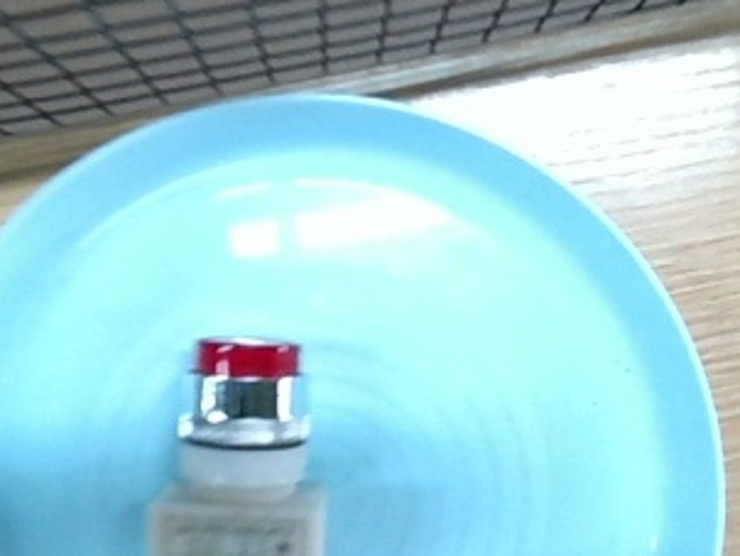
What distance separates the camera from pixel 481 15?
0.203m

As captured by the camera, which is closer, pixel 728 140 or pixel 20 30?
pixel 20 30

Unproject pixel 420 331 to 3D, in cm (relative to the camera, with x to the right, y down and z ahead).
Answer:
(1.1, 1.3, 21.9)

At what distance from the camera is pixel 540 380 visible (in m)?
0.219

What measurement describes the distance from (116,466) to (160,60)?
0.091 meters

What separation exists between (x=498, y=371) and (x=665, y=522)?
0.052 m

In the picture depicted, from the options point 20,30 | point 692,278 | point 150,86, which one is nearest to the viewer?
point 20,30

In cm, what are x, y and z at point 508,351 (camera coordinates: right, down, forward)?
(3.2, 1.7, 21.9)

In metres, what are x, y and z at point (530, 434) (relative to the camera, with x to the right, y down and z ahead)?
(0.037, 0.037, 0.219)

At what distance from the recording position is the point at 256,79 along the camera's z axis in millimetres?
213

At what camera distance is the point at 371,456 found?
0.219m

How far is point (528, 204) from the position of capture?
214 millimetres

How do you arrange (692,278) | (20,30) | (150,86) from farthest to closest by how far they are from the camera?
1. (692,278)
2. (150,86)
3. (20,30)

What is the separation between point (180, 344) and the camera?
0.215 meters

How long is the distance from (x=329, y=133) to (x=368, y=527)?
3.56 inches

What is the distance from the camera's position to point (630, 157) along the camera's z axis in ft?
0.748

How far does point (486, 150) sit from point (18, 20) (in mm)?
99

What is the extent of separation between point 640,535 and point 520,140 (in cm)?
9.6

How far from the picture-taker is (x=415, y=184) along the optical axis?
0.709ft

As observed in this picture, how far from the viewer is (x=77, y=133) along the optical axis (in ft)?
0.721

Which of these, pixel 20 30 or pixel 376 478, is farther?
pixel 376 478
